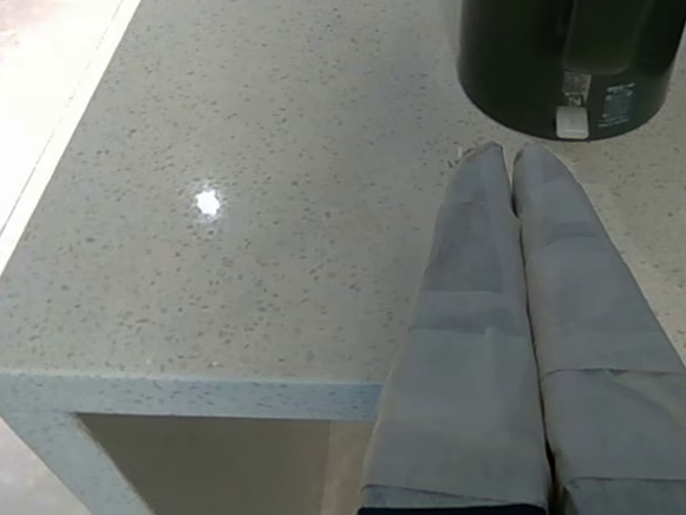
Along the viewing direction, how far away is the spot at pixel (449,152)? About 0.425 metres.
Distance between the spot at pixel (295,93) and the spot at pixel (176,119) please About 0.072 metres.
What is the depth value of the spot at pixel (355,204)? About 0.410 metres.
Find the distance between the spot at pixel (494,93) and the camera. About 0.386 metres.
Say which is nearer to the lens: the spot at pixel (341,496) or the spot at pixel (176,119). The spot at pixel (176,119).
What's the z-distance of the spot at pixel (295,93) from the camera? About 0.471 metres.
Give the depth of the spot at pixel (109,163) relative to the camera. About 0.451 metres.
